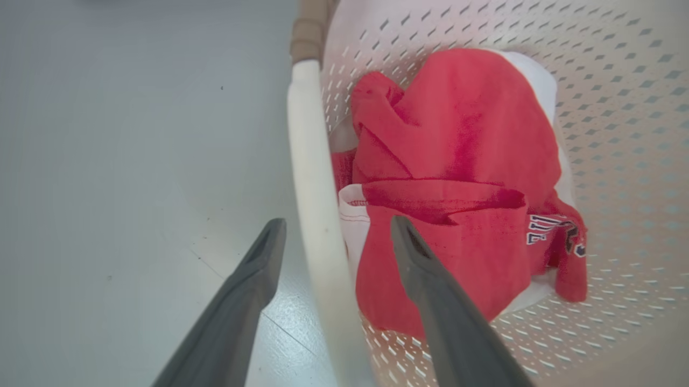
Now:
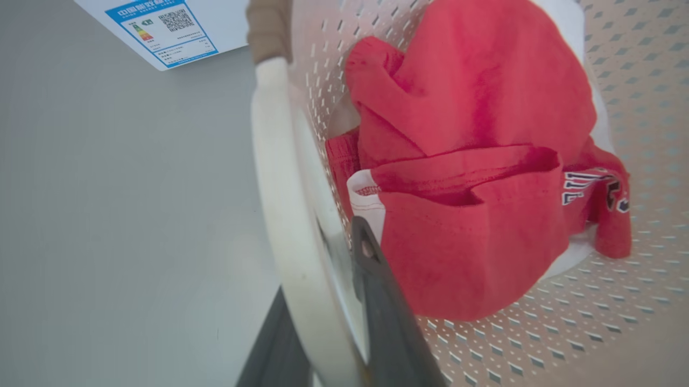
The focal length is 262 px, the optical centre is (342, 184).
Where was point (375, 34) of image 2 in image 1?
[383, 69]
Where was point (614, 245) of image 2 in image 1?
[571, 286]
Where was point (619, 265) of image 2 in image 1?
[574, 305]
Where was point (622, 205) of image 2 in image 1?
[579, 250]
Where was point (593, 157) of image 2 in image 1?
[556, 207]
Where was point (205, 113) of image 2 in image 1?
[215, 116]
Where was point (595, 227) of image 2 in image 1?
[555, 271]
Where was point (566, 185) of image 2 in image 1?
[531, 226]
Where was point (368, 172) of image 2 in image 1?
[359, 186]
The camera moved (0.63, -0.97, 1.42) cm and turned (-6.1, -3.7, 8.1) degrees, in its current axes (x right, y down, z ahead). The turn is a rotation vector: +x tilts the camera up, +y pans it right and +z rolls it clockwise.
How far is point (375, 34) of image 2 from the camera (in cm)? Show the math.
In image 1: (383, 69)
Lens distortion: small
Without the rotation = (383, 69) rotated by (6.1, 3.7, -8.1) degrees = (383, 26)
Parallax in x = 383 - 375 = 8 px, too small to triangulate
Depth by eye ≈ 14.5 cm
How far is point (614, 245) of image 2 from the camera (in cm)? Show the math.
In image 1: (571, 286)
Lens distortion: too large to triangulate
Depth by eye ≈ 16.9 cm
